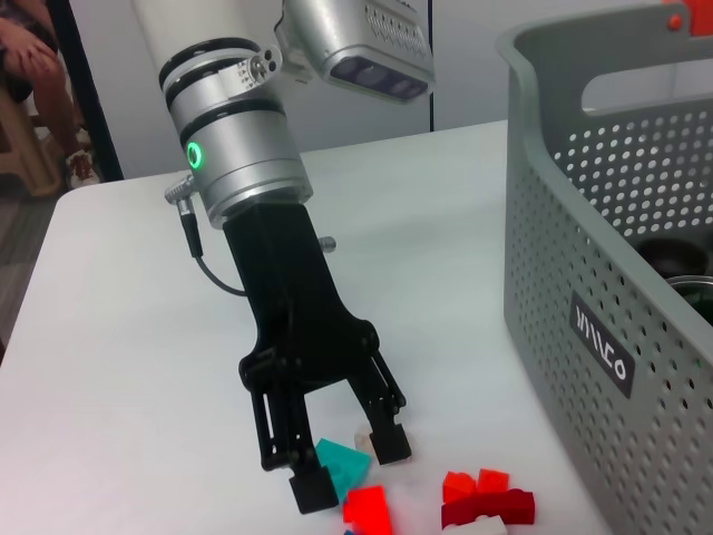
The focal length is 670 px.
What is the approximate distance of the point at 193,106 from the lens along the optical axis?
0.335m

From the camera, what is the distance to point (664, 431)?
265 millimetres

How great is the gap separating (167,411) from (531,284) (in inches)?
9.55

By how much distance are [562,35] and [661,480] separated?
25.3cm

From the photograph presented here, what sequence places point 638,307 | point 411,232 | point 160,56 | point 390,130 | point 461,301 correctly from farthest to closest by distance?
point 390,130
point 411,232
point 461,301
point 160,56
point 638,307

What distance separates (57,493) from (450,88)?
0.655 meters

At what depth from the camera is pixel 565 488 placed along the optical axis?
366 millimetres

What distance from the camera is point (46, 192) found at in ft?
7.570

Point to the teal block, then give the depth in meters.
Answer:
[341, 457], 0.382 meters

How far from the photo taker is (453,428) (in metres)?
0.405

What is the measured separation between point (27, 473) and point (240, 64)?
0.272 metres

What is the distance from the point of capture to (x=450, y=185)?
644 mm

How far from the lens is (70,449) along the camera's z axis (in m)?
0.418

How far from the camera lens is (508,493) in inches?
13.74

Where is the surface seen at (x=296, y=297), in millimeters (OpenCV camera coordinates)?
(-32, 13, 327)

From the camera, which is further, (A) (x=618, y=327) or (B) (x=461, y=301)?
(B) (x=461, y=301)

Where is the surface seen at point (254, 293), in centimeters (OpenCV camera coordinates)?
(-5.3, 1.1, 33.3)

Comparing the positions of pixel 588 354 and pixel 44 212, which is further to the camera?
pixel 44 212
